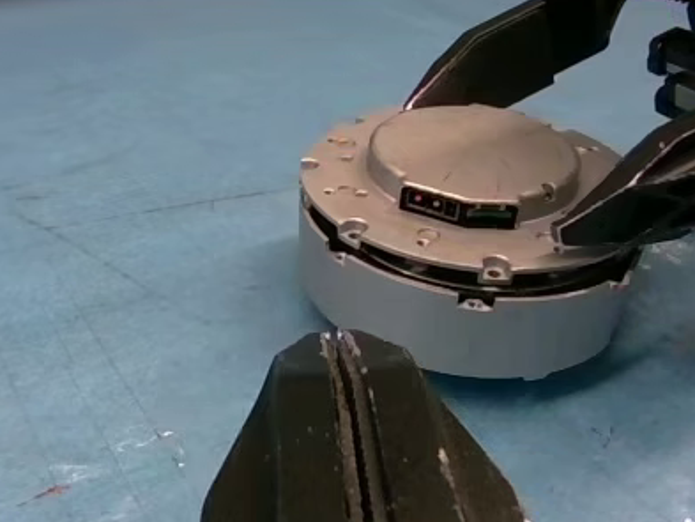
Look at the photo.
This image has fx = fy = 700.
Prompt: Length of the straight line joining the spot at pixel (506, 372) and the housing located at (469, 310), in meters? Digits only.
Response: 0.021

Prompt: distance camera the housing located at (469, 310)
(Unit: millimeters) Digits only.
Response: 162

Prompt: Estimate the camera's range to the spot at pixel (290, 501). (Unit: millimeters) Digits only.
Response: 65

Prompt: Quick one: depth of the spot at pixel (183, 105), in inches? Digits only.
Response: 11.8

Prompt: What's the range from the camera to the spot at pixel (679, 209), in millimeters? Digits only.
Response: 156

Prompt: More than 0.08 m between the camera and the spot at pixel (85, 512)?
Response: Yes

